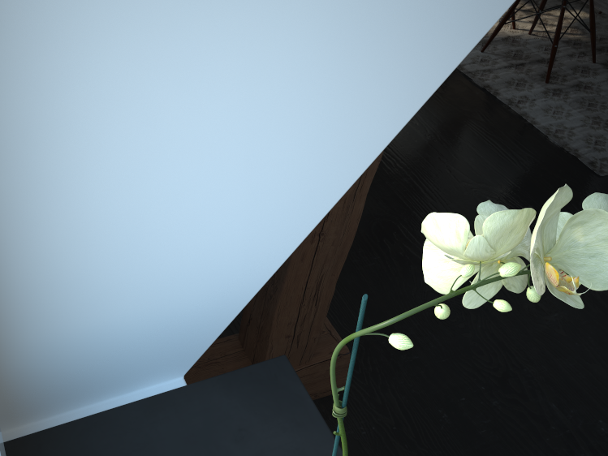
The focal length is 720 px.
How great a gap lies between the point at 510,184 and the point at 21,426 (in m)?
2.39

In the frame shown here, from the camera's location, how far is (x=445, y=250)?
12.0 inches

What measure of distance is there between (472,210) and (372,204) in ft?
1.20

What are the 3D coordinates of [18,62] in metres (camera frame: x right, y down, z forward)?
(-0.20, -0.11, 0.49)

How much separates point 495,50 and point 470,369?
2.16 m

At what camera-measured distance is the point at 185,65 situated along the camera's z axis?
55 cm

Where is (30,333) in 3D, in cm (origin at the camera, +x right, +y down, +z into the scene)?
(-25, 9, 64)

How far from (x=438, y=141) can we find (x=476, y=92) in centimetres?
50

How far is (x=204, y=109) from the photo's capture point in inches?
22.8

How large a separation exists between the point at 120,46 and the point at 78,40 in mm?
30

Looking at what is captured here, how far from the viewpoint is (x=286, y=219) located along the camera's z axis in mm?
696

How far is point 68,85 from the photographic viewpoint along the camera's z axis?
51cm

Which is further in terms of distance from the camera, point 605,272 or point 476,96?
point 476,96

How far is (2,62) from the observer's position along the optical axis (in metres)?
0.48

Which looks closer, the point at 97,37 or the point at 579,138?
the point at 97,37

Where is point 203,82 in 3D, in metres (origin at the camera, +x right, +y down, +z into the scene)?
(-0.08, -0.11, 0.56)

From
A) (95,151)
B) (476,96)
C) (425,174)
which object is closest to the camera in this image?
(95,151)

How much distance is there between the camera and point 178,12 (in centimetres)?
52

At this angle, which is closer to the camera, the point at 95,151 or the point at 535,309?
the point at 95,151

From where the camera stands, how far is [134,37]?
51 cm

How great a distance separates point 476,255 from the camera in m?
0.29

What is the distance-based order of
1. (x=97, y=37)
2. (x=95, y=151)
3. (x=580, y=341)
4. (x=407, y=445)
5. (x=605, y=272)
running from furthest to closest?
(x=580, y=341) → (x=407, y=445) → (x=95, y=151) → (x=97, y=37) → (x=605, y=272)

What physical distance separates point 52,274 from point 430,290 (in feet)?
5.96
